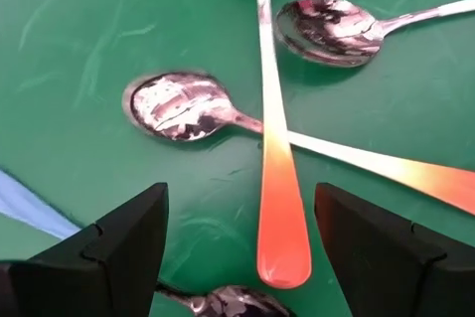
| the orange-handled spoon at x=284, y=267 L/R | right |
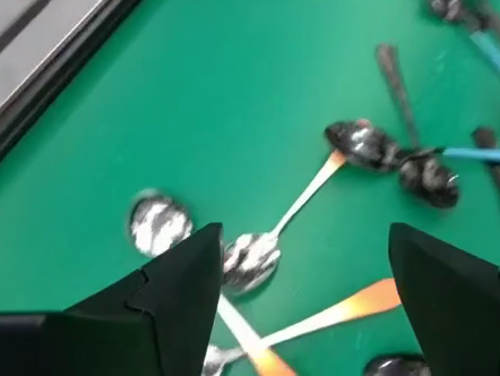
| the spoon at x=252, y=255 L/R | left |
